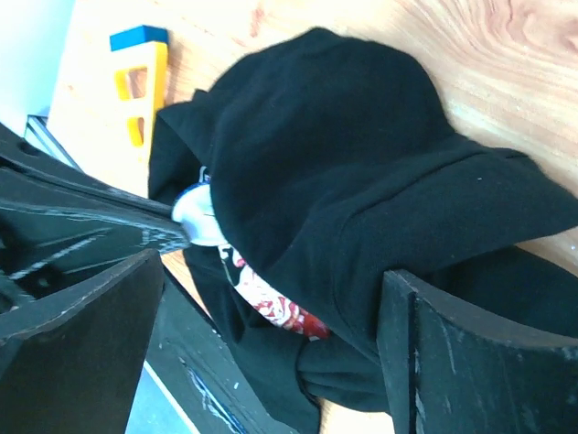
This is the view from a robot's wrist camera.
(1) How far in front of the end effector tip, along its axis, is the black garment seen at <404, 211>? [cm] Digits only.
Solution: 3.5
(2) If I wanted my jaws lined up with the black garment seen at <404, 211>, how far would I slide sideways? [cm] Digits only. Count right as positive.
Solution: +6.4
